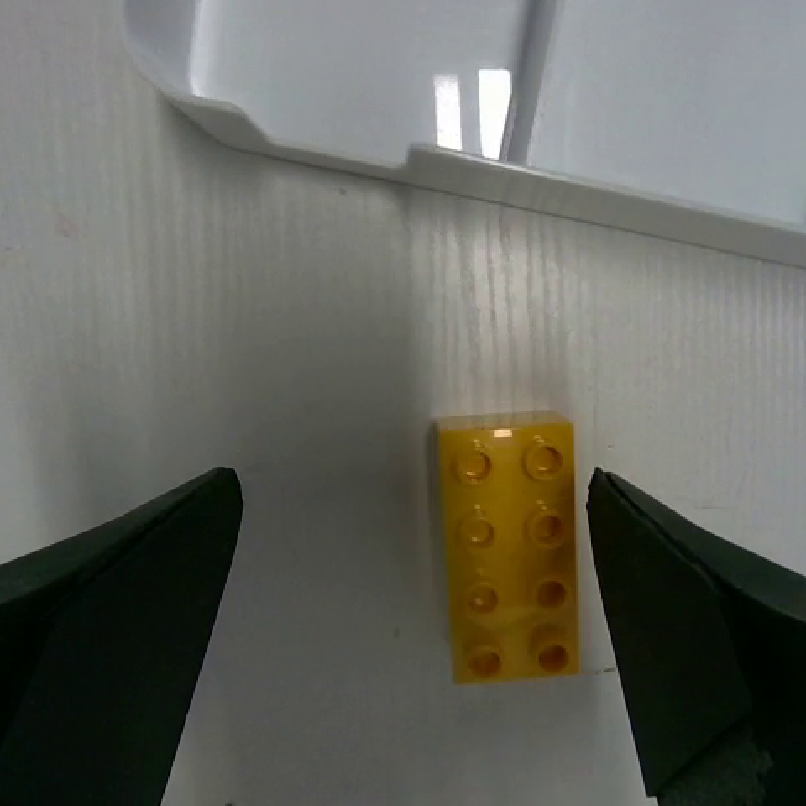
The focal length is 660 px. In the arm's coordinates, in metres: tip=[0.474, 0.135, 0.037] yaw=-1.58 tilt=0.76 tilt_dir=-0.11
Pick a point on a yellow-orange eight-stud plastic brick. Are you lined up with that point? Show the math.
Yellow-orange eight-stud plastic brick: pixel (507, 546)
Going straight down, the gripper lands at: (408, 466)
Error right in the image ≈ 0.022 m
Error up in the image ≈ -0.015 m
Image right, in the arm's axes = (cos(yaw), sin(yaw)) = (cos(-1.58), sin(-1.58)) = (-0.009, -1.000)
Image up, in the arm's axes = (-sin(yaw), cos(yaw)) = (1.000, -0.009)
Move = error right × image right + error up × image up = 0.022 × (-0.009, -1.000) + (-0.015) × (1.000, -0.009) = (-0.015, -0.022) m
New position = tip + move = (0.474, 0.135) + (-0.015, -0.022) = (0.459, 0.113) m
Distance to move = √((-0.015)² + (-0.022)²) = 0.027 m
Lined up (within 0.02 m)? 0.027 ≥ 0.02, so no
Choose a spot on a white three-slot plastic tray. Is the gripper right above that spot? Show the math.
White three-slot plastic tray: pixel (692, 219)
Going straight down, the gripper lands at: (408, 466)
Error right in the image ≈ 0.058 m
Error up in the image ≈ 0.060 m
Image right, in the arm's axes = (cos(yaw), sin(yaw)) = (cos(-1.58), sin(-1.58)) = (-0.009, -1.000)
Image up, in the arm's axes = (-sin(yaw), cos(yaw)) = (1.000, -0.009)
Move = error right × image right + error up × image up = 0.058 × (-0.009, -1.000) + 0.060 × (1.000, -0.009) = (0.059, -0.059) m
New position = tip + move = (0.474, 0.135) + (0.059, -0.059) = (0.533, 0.076) m
Distance to move = √(0.059² + (-0.059)²) = 0.083 m
Lined up (within 0.02 m)? 0.083 ≥ 0.02, so no
